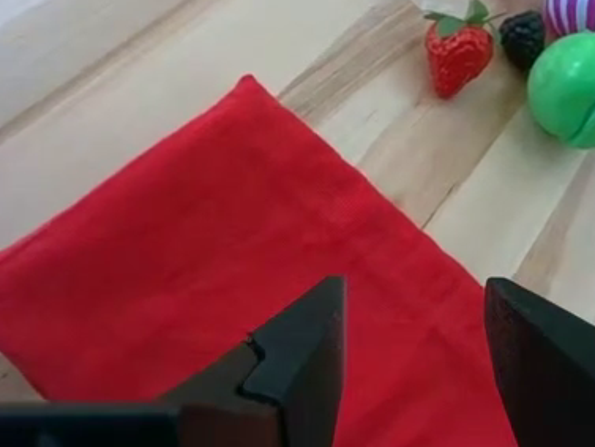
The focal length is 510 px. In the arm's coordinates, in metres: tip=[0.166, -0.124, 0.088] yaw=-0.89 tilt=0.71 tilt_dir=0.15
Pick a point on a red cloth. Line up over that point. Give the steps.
Red cloth: pixel (209, 267)
Where the gripper would land: (288, 316)
Gap right in the picture ≈ -0.034 m
Gap up in the picture ≈ 0.017 m
Picture right, in the arm's axes = (cos(yaw), sin(yaw)) = (cos(-0.89), sin(-0.89)) = (0.629, -0.777)
Picture up, in the arm's axes = (-sin(yaw), cos(yaw)) = (0.777, 0.629)
Move = gap right · picture right + gap up · picture up = -0.034 · (0.629, -0.777) + 0.017 · (0.777, 0.629) = (-0.008, 0.037) m
New position = tip + move = (0.166, -0.124) + (-0.008, 0.037) = (0.158, -0.087) m
Distance to move = √((-0.008)² + 0.037²) = 0.038 m
Already lined up (within 0.02 m)? 0.038 ≥ 0.02, so no
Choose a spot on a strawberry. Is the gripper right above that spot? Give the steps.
Strawberry: pixel (458, 54)
Where the gripper would land: (288, 316)
Gap right in the picture ≈ 0.071 m
Gap up in the picture ≈ 0.123 m
Picture right, in the arm's axes = (cos(yaw), sin(yaw)) = (cos(-0.89), sin(-0.89)) = (0.629, -0.777)
Picture up, in the arm's axes = (-sin(yaw), cos(yaw)) = (0.777, 0.629)
Move = gap right · picture right + gap up · picture up = 0.071 · (0.629, -0.777) + 0.123 · (0.777, 0.629) = (0.140, 0.022) m
New position = tip + move = (0.166, -0.124) + (0.140, 0.022) = (0.306, -0.102) m
Distance to move = √(0.140² + 0.022²) = 0.142 m
Lined up (within 0.02 m)? 0.142 ≥ 0.02, so no
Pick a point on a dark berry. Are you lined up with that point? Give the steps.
Dark berry: pixel (524, 33)
Where the gripper would land: (288, 316)
Gap right in the picture ≈ 0.117 m
Gap up in the picture ≈ 0.150 m
Picture right, in the arm's axes = (cos(yaw), sin(yaw)) = (cos(-0.89), sin(-0.89)) = (0.629, -0.777)
Picture up, in the arm's axes = (-sin(yaw), cos(yaw)) = (0.777, 0.629)
Move = gap right · picture right + gap up · picture up = 0.117 · (0.629, -0.777) + 0.150 · (0.777, 0.629) = (0.190, 0.003) m
New position = tip + move = (0.166, -0.124) + (0.190, 0.003) = (0.356, -0.121) m
Distance to move = √(0.190² + 0.003²) = 0.190 m
Lined up (within 0.02 m)? 0.190 ≥ 0.02, so no
